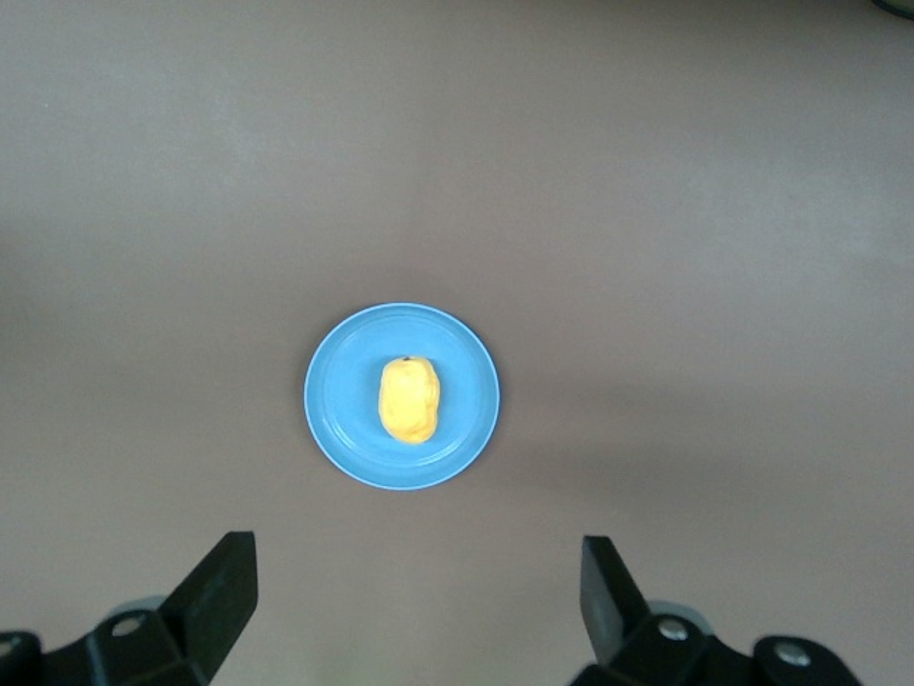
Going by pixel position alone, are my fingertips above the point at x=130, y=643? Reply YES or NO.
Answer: YES
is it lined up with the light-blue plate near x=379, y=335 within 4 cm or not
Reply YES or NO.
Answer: NO
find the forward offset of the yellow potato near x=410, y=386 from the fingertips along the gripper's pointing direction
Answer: 372 mm
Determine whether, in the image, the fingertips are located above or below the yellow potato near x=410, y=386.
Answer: below
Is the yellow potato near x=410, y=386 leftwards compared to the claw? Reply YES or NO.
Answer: YES
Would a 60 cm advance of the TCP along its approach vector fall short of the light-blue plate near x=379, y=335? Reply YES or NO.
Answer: NO
